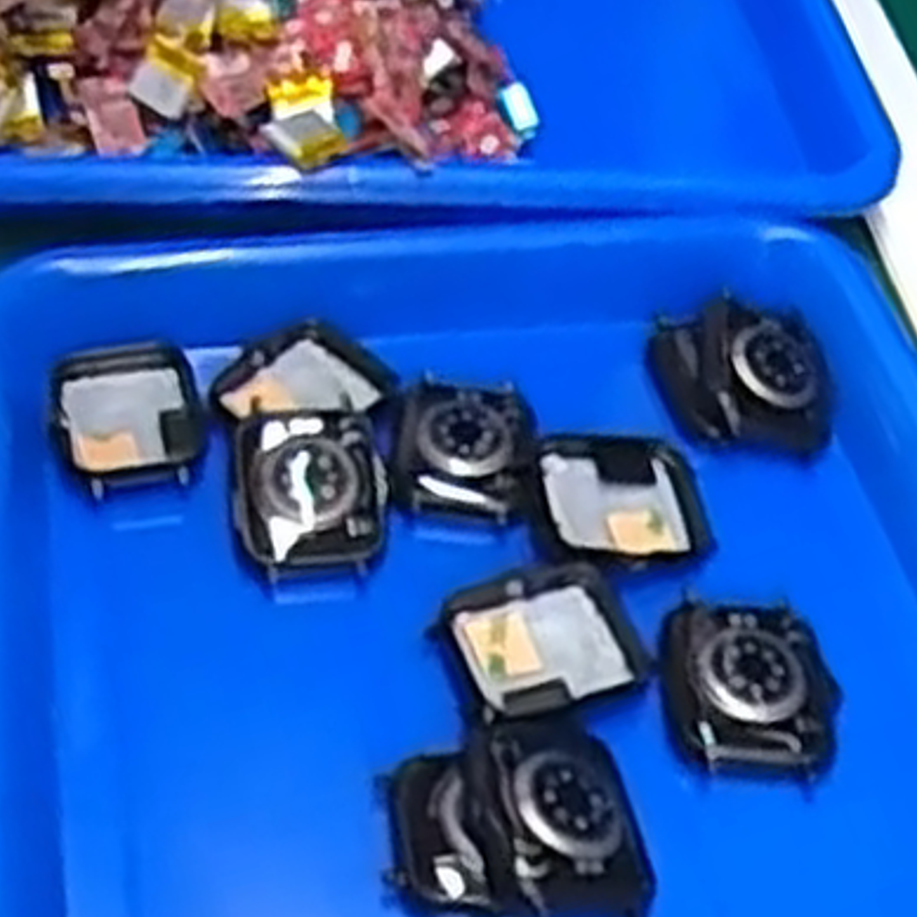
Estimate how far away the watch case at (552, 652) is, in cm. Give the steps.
Edge pixels: (454, 671), (624, 615)
Real span ≈ 4.3 cm
Span in pixels = √((624 − 454)² + (671 − 615)²) = 179 px
Focal length ≈ 1730 px
Distance = focal length × real span ÷ span in pixels = 1730 × 4.3 ÷ 179 = 41.6 cm
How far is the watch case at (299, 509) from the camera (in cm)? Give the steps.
Edge pixels: (306, 412), (306, 579)
Real span ≈ 4.2 cm
Span in pixels = 579 − 412 = 167 px
Distance = focal length × real span ÷ span in pixels = 1730 × 4.2 ÷ 167 = 43.5 cm
